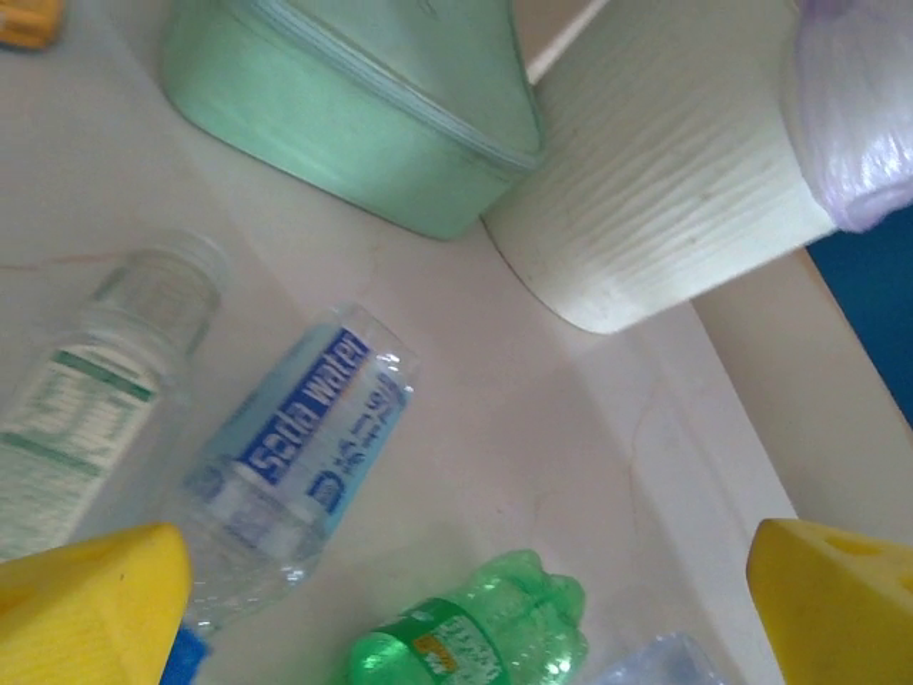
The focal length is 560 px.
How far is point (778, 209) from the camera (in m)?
0.352
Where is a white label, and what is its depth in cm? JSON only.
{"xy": [77, 414], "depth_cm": 15.9}
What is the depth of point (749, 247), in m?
0.388
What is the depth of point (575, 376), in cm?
44.8
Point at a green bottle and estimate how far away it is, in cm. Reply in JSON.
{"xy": [505, 628], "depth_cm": 22.7}
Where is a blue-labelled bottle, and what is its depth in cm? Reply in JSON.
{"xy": [261, 500], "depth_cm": 18.7}
